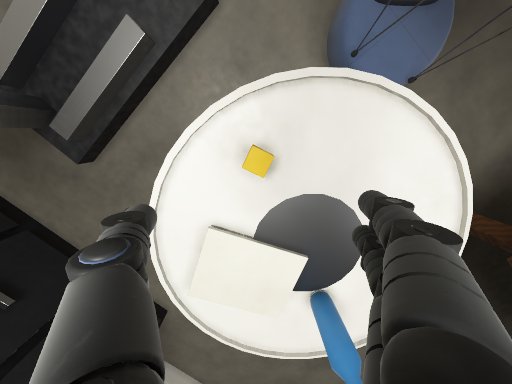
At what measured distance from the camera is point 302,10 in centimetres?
100.9

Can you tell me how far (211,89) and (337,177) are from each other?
0.946 meters

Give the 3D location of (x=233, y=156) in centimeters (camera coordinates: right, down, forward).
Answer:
(-6.2, -9.8, 51.7)

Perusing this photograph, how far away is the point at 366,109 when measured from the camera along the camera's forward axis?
48.7 cm

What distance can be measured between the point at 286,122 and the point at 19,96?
1313 mm

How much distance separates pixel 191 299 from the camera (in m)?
0.658

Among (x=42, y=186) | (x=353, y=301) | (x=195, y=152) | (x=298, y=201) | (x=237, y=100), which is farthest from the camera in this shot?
(x=42, y=186)

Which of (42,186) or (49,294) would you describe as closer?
(49,294)

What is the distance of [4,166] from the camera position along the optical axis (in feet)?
4.016

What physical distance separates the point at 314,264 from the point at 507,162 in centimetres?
168.9

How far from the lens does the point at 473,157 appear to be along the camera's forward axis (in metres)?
1.252

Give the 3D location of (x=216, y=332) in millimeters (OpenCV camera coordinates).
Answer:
(-147, 523, 700)

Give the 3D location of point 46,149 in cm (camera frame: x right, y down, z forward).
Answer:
(-133.4, -27.1, 119.7)

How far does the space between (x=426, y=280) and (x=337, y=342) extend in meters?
0.582

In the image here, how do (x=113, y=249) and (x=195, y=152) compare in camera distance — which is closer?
(x=113, y=249)

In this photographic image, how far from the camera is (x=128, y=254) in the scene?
8.2 cm

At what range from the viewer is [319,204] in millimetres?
561

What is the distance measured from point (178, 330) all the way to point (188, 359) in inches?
14.60

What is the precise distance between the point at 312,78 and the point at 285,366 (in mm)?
2387

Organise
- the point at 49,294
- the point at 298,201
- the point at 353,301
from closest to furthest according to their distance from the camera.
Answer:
1. the point at 298,201
2. the point at 353,301
3. the point at 49,294

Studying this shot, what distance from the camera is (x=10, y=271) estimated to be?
1.042 meters

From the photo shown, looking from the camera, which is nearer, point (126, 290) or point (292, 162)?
point (126, 290)

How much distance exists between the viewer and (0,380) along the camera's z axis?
82.3 cm
